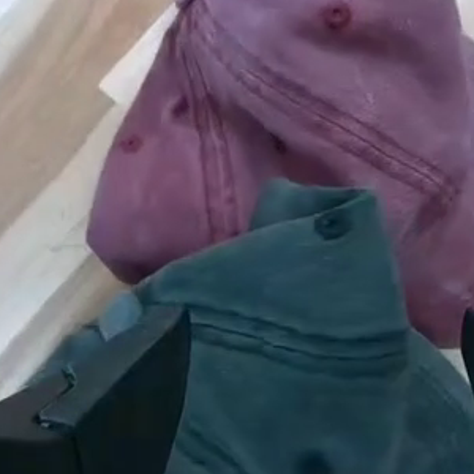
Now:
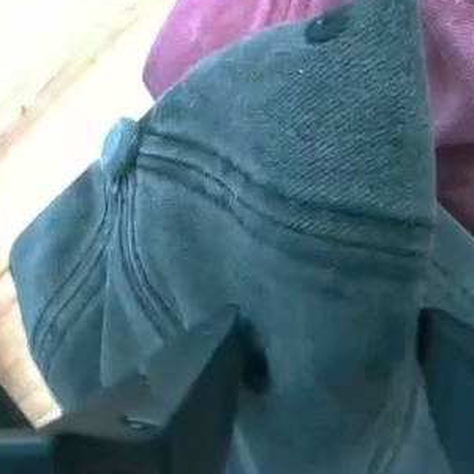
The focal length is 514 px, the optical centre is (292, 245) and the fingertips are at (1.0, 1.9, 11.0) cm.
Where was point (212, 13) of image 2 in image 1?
[149, 179]
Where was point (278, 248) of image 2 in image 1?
[330, 374]
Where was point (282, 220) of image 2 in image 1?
[331, 354]
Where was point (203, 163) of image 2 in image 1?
[220, 322]
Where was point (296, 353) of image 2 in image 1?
[352, 440]
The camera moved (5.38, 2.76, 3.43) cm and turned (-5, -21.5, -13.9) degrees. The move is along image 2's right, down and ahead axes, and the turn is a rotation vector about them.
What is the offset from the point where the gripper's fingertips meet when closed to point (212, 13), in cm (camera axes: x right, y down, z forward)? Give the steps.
Same point in image 1: (149, 179)
Lens distortion: small
Without the rotation = (149, 179) rotated by (5, 21.5, 13.9) degrees = (368, 126)
Disparity in x = 368 − 212 = 156 px
Pixels from centre = 368 − 292 = 76 px
Depth = (focal length × move right − pixels from centre × move ahead) ÷ disparity = (514 × 5.38 − 76 × 3.43) ÷ 156 = (2765.32 − 260.68) ÷ 156 = 2504.64 ÷ 156 = 16.1 cm
Right of the camera = (x − centre x) × depth ÷ focal length = (212 − 292) × 16.1 ÷ 514 = -2.5 cm
Down from the camera = (y − centre y) × depth ÷ focal length = (13 − 245) × 16.1 ÷ 514 = -7.3 cm
From the fingertips = (right, down, depth) − fingertips = (-2.5, -7.3, 16.1) − (1.0, 1.9, 11.0) = (-3.5, -9.2, 5.1) cm
Would closing now pinch that exact spot? no
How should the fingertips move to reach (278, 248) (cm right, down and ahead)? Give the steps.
Same point in image 1: (330, 374)
Lens distortion: small
Without the rotation = (330, 374) rotated by (5, 21.5, 13.9) degrees = (504, 367)
Disparity in x = 504 − 278 = 226 px
Pixels from centre = 504 − 292 = 212 px
Depth = (focal length × move right − pixels from centre × move ahead) ÷ disparity = (514 × 5.38 − 212 × 3.43) ÷ 226 = (2765.32 − 727.16) ÷ 226 = 2038.16 ÷ 226 = 9.0 cm
Right of the camera = (x − centre x) × depth ÷ focal length = (278 − 292) × 9.0 ÷ 514 = -0.2 cm
Down from the camera = (y − centre y) × depth ÷ focal length = (248 − 245) × 9.0 ÷ 514 = 0.1 cm
From the fingertips = (right, down, depth) − fingertips = (-0.2, 0.1, 9.0) − (1.0, 1.9, 11.0) = (-1.2, -1.8, -2.0) cm
Would closing now pinch that exact spot? no
